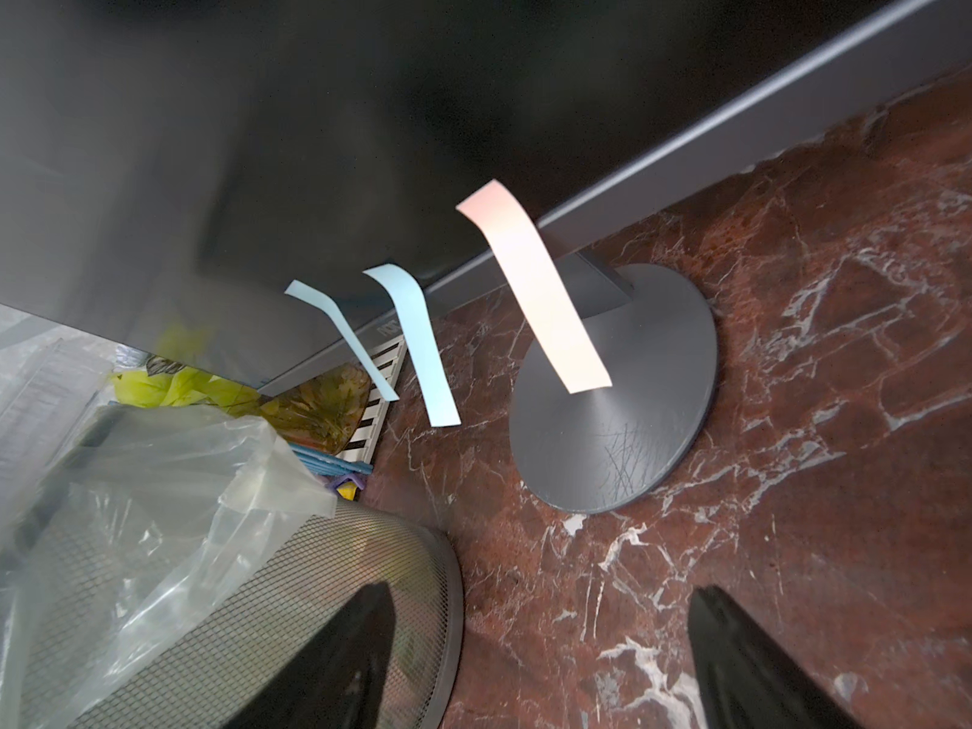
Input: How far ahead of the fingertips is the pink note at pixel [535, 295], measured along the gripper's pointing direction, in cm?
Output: 7.3 centimeters
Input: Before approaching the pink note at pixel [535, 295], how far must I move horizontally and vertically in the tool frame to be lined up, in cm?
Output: left 0.2 centimeters, then up 4.6 centimeters
